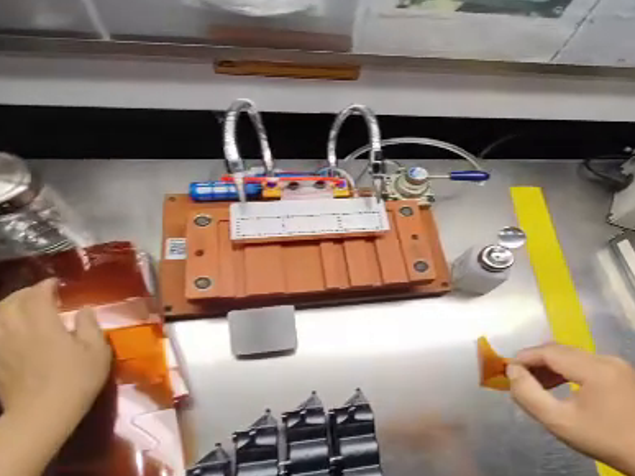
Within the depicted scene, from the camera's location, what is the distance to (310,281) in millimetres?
558

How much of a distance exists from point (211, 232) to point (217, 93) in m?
0.19

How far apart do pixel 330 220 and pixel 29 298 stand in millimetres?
278

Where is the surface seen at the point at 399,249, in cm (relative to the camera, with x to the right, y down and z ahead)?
(9.3, 1.7, 56.9)

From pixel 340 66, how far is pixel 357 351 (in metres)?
0.41

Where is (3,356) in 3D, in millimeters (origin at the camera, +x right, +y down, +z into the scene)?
(-227, 114, 428)

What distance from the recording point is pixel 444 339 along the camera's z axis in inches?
23.97

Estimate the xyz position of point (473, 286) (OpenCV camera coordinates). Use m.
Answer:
(0.189, 0.077, 0.604)

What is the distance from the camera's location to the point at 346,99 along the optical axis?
1.835 ft

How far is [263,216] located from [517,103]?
333 millimetres

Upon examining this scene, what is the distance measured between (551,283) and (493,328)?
112mm

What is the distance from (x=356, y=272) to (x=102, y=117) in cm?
124.9

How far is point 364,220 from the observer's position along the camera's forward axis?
56.0cm

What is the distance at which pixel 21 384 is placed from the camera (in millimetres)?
411

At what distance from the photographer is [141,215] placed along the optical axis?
0.66 m

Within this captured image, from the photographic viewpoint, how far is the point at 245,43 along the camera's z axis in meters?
0.48

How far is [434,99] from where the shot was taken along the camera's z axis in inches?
21.93

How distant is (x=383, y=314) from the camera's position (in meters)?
0.64
